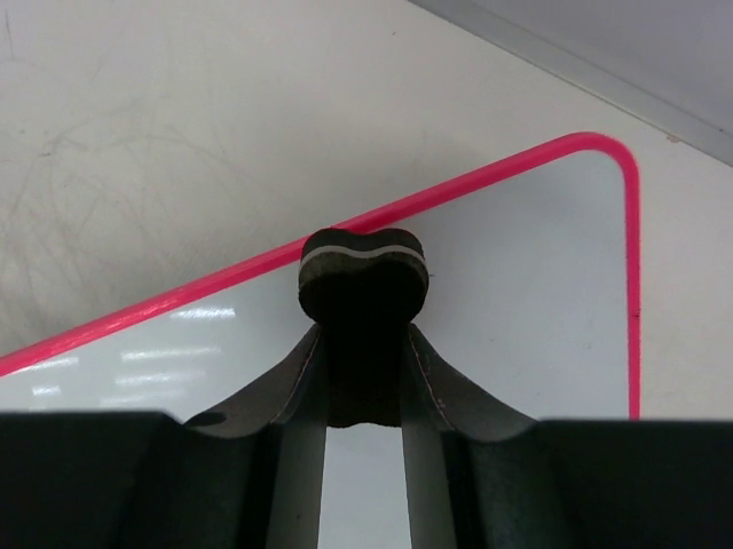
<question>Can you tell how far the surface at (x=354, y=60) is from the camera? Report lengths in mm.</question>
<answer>360 millimetres from the camera.</answer>
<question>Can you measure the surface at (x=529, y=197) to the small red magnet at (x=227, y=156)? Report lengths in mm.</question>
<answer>I can't tell, because I don't see any small red magnet.</answer>
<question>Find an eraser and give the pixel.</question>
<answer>(x=363, y=275)</answer>
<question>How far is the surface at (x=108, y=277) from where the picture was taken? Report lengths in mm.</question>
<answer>It's 358 millimetres away.</answer>
